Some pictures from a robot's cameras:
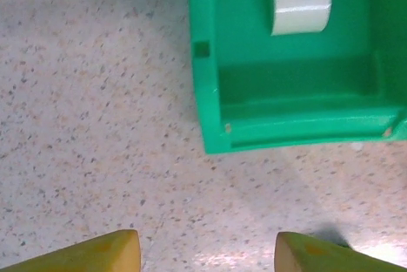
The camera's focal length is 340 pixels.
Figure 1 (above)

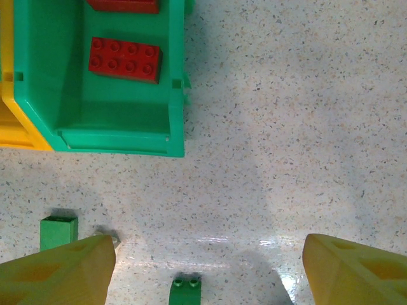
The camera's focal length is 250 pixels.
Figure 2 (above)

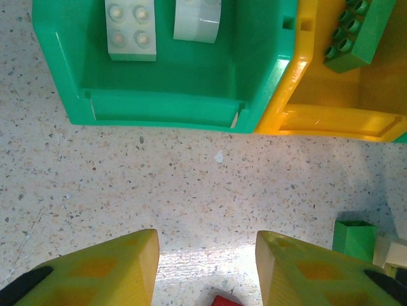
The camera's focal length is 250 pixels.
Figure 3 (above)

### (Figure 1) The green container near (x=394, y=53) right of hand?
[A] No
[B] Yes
B

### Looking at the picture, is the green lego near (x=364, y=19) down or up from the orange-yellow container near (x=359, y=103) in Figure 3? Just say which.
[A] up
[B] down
A

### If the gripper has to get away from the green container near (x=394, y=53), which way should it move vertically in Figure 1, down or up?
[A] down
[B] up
A

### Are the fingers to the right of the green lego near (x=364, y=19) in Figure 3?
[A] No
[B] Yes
A

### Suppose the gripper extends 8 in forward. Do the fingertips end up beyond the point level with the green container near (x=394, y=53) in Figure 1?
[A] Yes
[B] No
A

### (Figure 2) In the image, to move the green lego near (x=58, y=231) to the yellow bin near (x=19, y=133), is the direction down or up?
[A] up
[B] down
A

